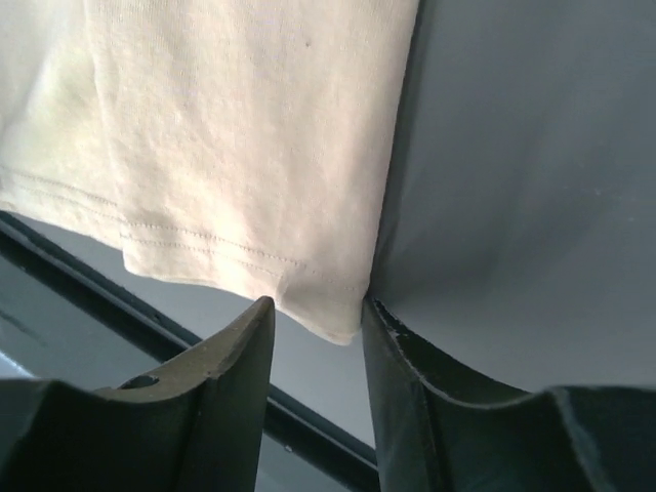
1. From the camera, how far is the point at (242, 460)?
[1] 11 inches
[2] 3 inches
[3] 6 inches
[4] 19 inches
2
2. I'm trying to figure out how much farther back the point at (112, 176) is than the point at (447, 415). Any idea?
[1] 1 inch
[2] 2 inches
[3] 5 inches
3
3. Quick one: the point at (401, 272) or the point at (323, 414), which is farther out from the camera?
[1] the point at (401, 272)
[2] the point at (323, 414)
2
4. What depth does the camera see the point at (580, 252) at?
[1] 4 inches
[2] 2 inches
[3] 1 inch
1
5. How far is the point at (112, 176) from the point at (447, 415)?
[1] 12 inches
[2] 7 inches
2
